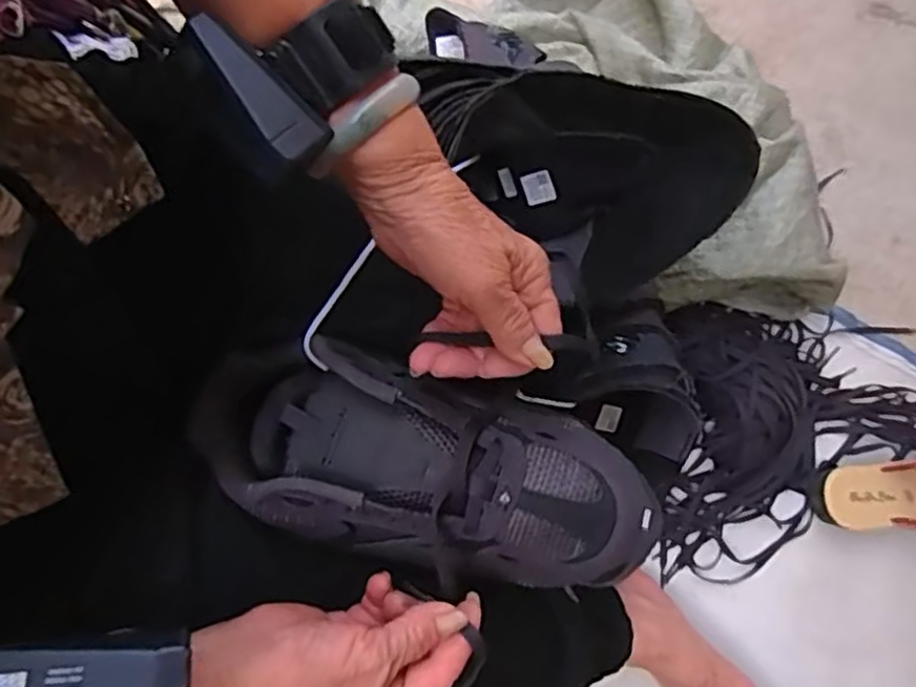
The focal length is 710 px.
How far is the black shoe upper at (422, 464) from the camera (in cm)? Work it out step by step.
Edges: (206, 384), (647, 556)
Physical size ~ 26.7 cm
Size in the image = sqrt((647 - 206)**2 + (556 - 384)**2) = 473 px
Distance = focal length * physical size / size in the image = 710 * 26.7 / 473 = 40.1 cm
